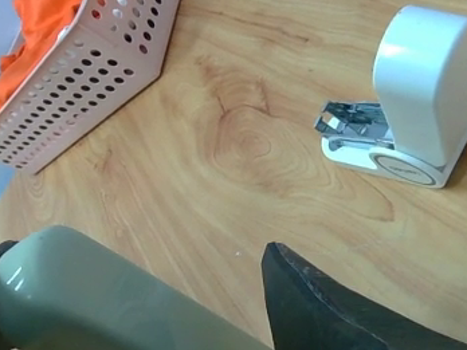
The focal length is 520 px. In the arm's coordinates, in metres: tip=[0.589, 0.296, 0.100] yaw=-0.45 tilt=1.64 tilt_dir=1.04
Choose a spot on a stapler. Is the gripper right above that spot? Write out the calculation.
Stapler: pixel (407, 136)
Where the gripper would land: (322, 347)
Error right in the picture ≈ 0.068 m
Error up in the picture ≈ 0.022 m
Picture right, in the arm's axes = (cos(yaw), sin(yaw)) = (cos(-0.45), sin(-0.45)) = (0.900, -0.435)
Picture up, in the arm's axes = (-sin(yaw), cos(yaw)) = (0.435, 0.900)
Move = error right · picture right + error up · picture up = 0.068 · (0.900, -0.435) + 0.022 · (0.435, 0.900) = (0.071, -0.010) m
New position = tip + move = (0.589, 0.296) + (0.071, -0.010) = (0.660, 0.286) m
Length of the move = √(0.071² + (-0.010)²) = 0.072 m
Lined up (within 0.02 m)? 0.072 ≥ 0.02, so no
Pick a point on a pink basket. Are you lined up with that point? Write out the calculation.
Pink basket: pixel (109, 55)
Where the gripper would land: (322, 347)
Error right in the picture ≈ -0.096 m
Error up in the picture ≈ 0.276 m
Picture right, in the arm's axes = (cos(yaw), sin(yaw)) = (cos(-0.45), sin(-0.45)) = (0.900, -0.435)
Picture up, in the arm's axes = (-sin(yaw), cos(yaw)) = (0.435, 0.900)
Move = error right · picture right + error up · picture up = -0.096 · (0.900, -0.435) + 0.276 · (0.435, 0.900) = (0.034, 0.290) m
New position = tip + move = (0.589, 0.296) + (0.034, 0.290) = (0.623, 0.586) m
Length of the move = √(0.034² + 0.290²) = 0.292 m
Lined up (within 0.02 m)? 0.292 ≥ 0.02, so no
